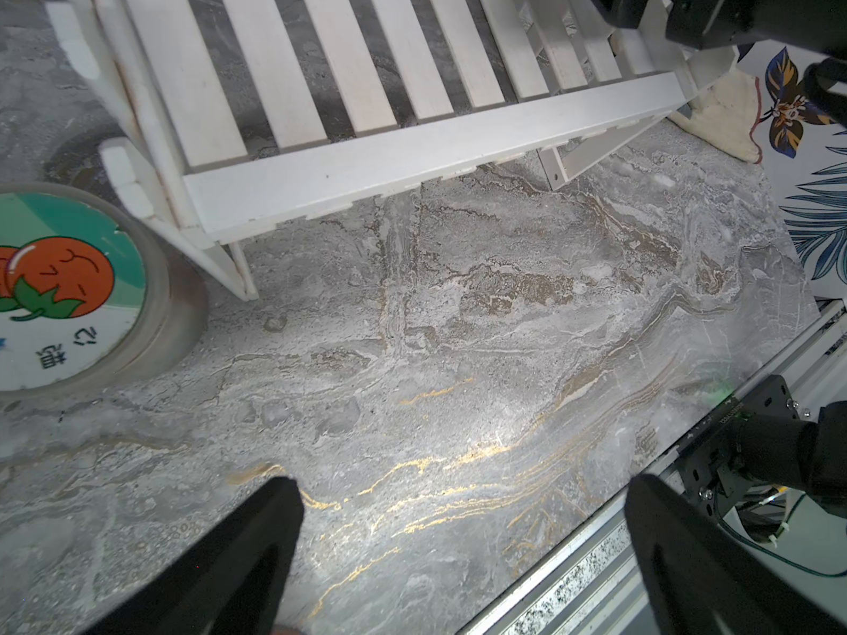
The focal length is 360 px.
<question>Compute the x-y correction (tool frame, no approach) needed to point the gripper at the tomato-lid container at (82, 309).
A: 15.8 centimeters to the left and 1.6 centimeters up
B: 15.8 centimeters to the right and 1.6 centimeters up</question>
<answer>A</answer>
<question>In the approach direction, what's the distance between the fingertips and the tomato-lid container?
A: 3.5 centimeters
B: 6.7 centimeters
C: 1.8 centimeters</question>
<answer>B</answer>
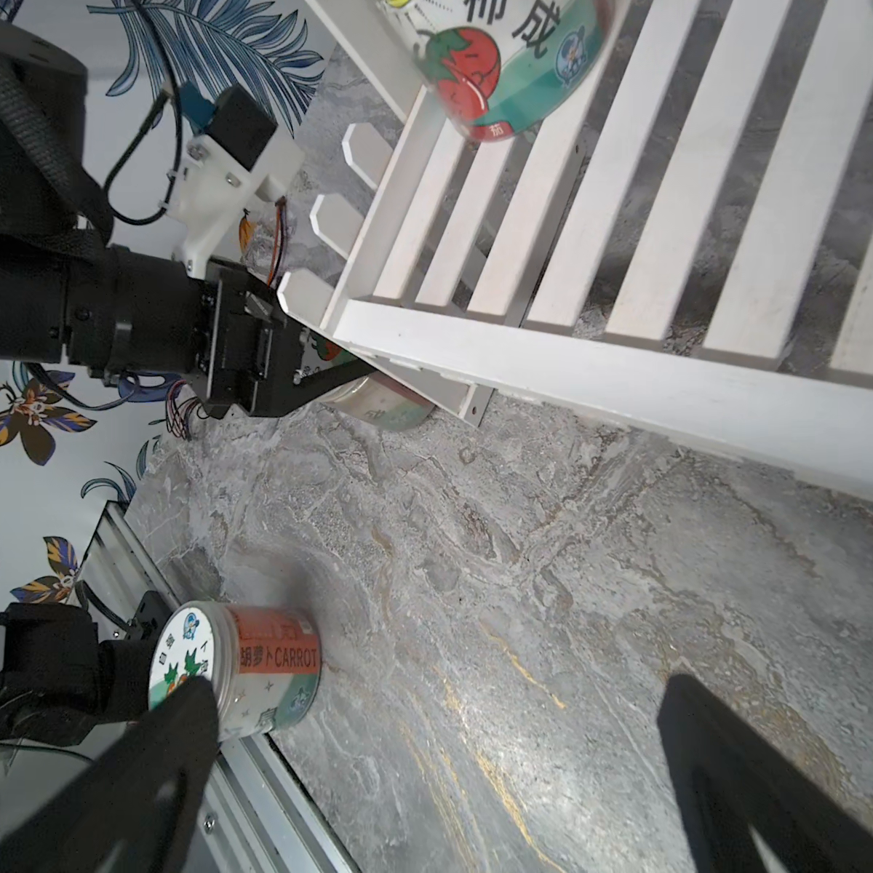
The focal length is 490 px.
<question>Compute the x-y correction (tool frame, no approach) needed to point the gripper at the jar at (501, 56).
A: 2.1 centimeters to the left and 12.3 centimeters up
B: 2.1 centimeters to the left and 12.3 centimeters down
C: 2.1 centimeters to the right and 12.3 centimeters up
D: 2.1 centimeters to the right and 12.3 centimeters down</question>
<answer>C</answer>
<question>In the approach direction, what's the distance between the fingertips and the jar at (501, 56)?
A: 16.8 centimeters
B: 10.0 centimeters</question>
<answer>A</answer>
